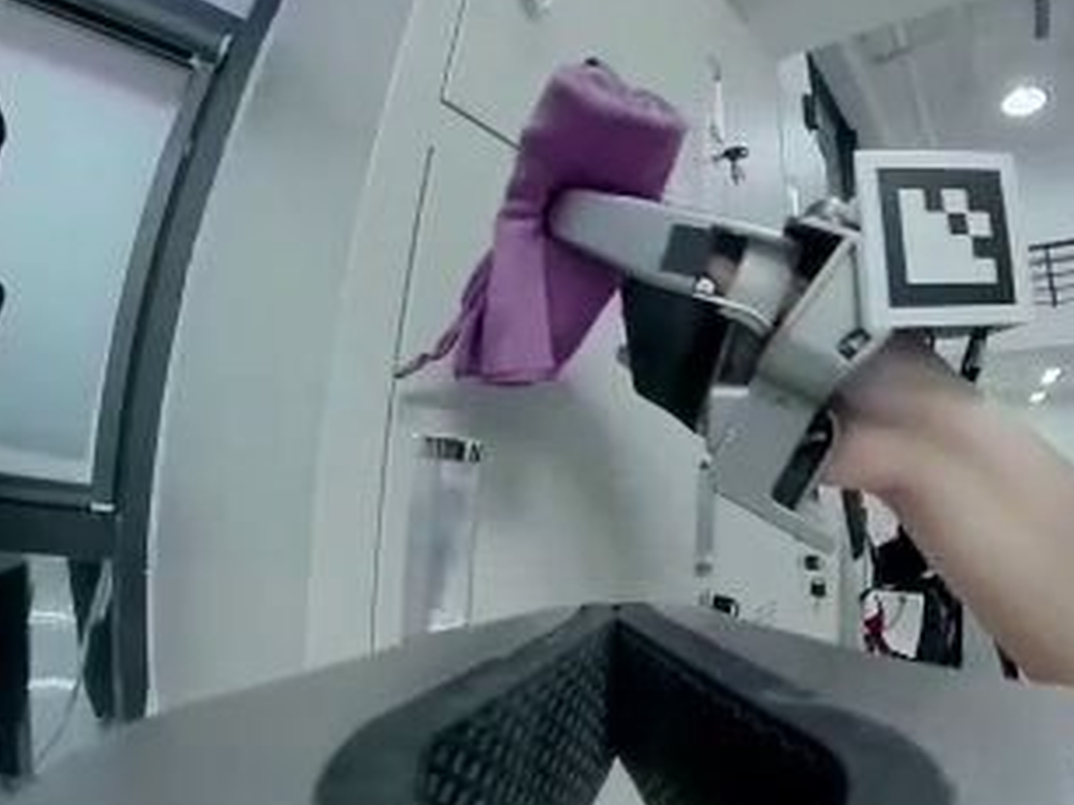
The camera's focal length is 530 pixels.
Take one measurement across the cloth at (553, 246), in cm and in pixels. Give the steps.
Physical size ≈ 5.8 cm
Edge pixels: (498, 218), (616, 278)
Size in pixels = √((616 − 498)² + (278 − 218)²) = 132 px
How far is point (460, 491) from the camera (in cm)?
26.1
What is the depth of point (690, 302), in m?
0.225
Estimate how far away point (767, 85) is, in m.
0.771
